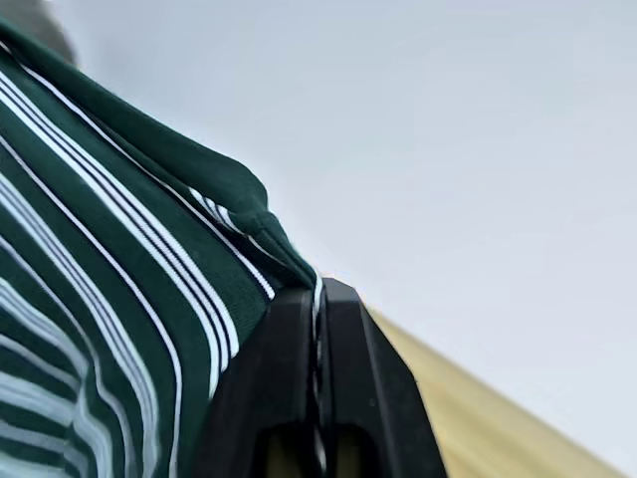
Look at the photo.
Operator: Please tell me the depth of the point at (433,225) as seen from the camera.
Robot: 57.4 cm
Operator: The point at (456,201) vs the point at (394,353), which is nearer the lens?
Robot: The point at (394,353)
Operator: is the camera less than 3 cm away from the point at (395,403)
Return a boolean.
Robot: False
